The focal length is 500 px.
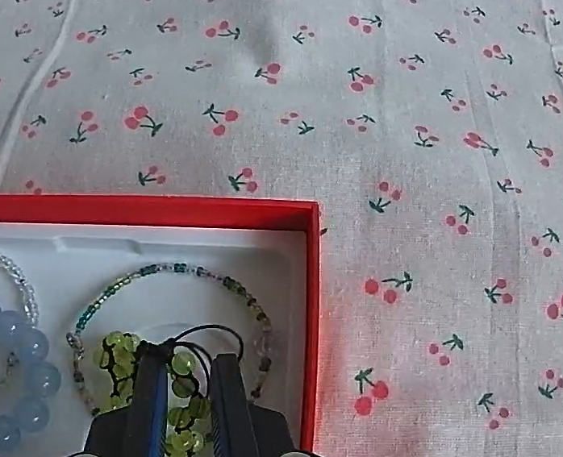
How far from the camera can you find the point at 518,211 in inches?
7.89

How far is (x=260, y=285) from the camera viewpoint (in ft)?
0.497

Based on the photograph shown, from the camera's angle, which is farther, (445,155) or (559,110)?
(559,110)

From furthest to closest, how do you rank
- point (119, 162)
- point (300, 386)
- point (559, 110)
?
point (559, 110)
point (119, 162)
point (300, 386)

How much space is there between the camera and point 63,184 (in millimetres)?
207

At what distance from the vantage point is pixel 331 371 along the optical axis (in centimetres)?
17.6

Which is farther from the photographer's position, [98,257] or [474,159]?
[474,159]

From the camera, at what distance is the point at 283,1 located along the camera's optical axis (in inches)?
9.94

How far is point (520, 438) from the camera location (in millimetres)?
159

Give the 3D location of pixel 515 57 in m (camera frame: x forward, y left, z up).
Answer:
(0.255, -0.139, 0.097)

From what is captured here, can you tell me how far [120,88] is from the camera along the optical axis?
0.227 meters

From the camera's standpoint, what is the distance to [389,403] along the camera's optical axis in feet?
0.553

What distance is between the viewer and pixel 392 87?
0.785 ft

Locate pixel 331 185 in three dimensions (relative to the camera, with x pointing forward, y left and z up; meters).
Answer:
(0.206, -0.021, 0.018)

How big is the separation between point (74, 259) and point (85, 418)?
0.054 metres

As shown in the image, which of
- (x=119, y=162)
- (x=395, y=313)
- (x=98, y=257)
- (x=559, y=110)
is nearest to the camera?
(x=98, y=257)

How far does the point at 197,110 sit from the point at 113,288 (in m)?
0.099

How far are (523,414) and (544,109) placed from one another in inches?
6.29

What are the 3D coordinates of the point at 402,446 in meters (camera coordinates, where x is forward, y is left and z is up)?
(0.161, -0.045, -0.075)

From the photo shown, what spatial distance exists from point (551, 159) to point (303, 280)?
157 millimetres

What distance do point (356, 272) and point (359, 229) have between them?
0.018 m

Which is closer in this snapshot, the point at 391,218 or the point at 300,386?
the point at 300,386

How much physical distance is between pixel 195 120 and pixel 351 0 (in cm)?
12.2
